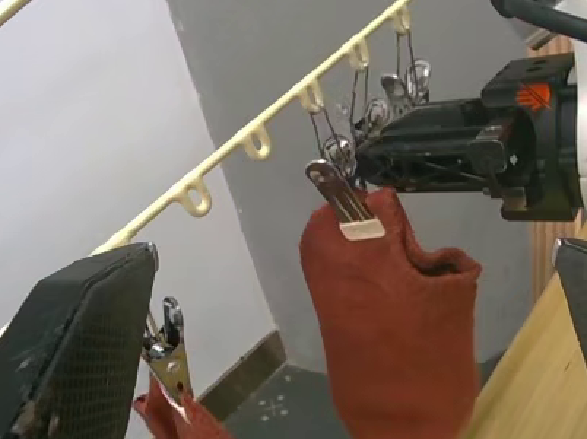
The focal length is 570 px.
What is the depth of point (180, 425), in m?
0.19
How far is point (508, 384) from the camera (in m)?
0.39
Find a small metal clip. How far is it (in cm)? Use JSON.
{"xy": [359, 225], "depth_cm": 23.6}
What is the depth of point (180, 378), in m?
0.18
